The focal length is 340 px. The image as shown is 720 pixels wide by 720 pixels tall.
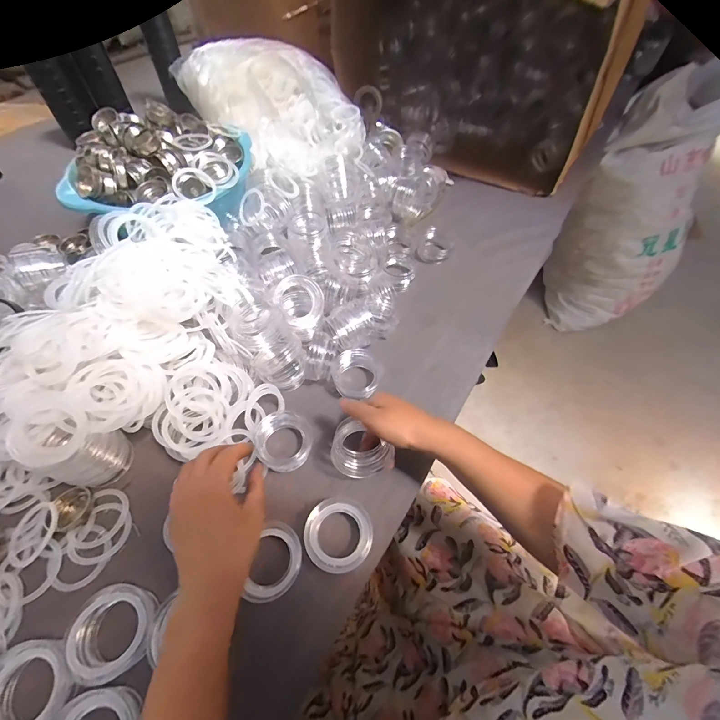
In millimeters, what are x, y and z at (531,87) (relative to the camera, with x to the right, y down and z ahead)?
(399, -634, 795)

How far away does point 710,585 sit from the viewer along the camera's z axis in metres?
0.233

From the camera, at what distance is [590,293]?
1334mm

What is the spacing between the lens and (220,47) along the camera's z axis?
74.2 centimetres

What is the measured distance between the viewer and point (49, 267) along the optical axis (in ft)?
1.604

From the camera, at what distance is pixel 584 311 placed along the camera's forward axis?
1385 mm

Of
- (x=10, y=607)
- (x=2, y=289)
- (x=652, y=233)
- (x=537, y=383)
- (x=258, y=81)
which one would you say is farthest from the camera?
(x=537, y=383)

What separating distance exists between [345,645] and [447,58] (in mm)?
1279

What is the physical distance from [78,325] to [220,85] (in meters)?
0.661

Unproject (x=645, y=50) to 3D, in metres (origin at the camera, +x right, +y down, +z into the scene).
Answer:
(1.019, -1.105, 1.223)

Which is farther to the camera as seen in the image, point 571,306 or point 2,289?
point 571,306

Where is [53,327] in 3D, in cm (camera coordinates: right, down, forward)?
(-33.5, -3.6, 37.4)

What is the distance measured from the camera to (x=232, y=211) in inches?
23.05

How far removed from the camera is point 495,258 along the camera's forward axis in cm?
64.6

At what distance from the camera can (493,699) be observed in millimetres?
278

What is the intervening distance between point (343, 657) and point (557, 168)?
3.279 ft

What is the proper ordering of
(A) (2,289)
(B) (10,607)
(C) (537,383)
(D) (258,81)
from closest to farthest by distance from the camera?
(B) (10,607)
(A) (2,289)
(D) (258,81)
(C) (537,383)

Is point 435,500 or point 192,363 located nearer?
point 192,363

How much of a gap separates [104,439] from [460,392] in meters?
0.438

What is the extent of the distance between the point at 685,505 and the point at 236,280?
4.946 feet

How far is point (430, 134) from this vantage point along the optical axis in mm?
768

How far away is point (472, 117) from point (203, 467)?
3.109 feet

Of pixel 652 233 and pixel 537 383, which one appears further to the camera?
pixel 537 383
